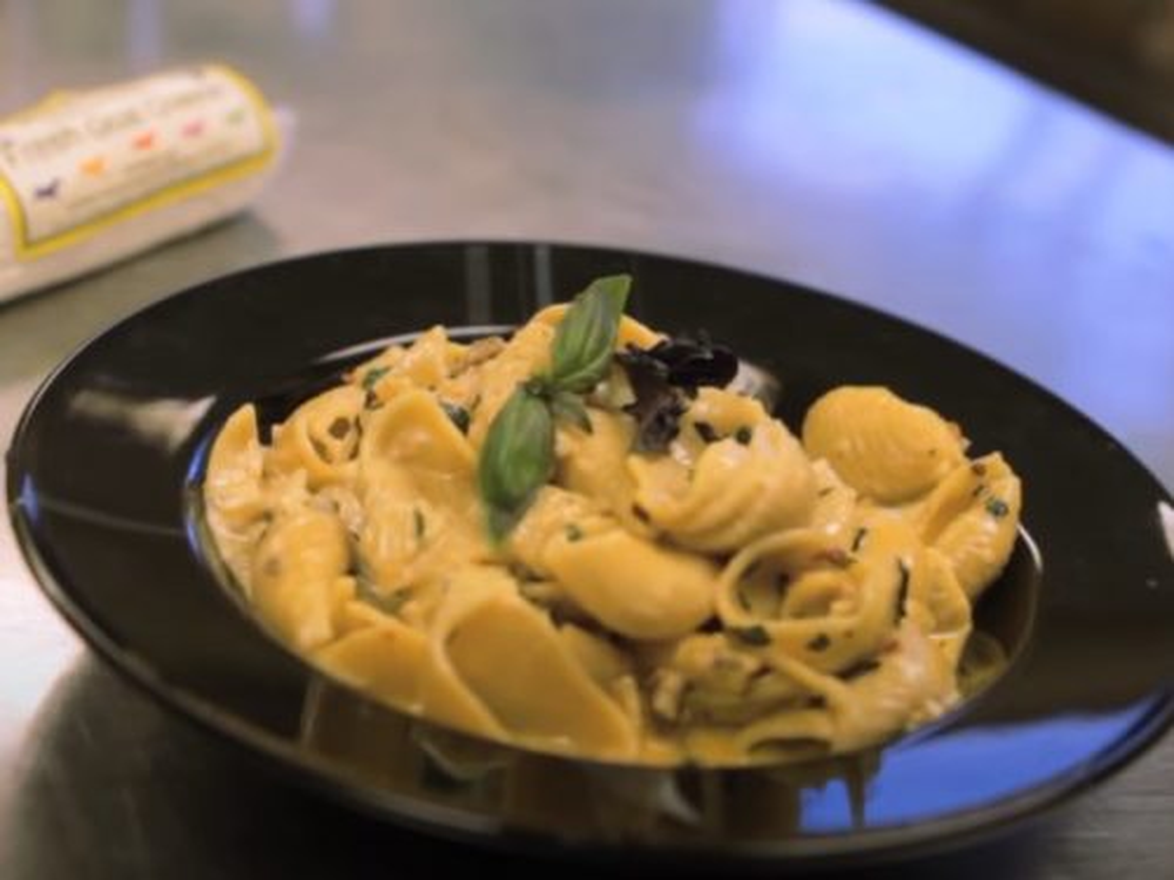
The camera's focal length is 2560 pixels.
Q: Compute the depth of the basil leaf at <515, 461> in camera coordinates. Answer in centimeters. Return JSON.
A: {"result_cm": 59.8}
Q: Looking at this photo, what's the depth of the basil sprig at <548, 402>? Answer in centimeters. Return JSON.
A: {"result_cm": 61.3}
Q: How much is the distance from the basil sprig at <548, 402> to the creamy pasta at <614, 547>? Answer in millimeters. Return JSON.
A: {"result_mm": 51}
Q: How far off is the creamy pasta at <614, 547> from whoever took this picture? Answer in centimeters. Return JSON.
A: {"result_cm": 57.8}
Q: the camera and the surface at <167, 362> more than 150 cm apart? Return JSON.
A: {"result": false}
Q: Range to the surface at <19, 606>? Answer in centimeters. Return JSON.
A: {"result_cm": 62.8}
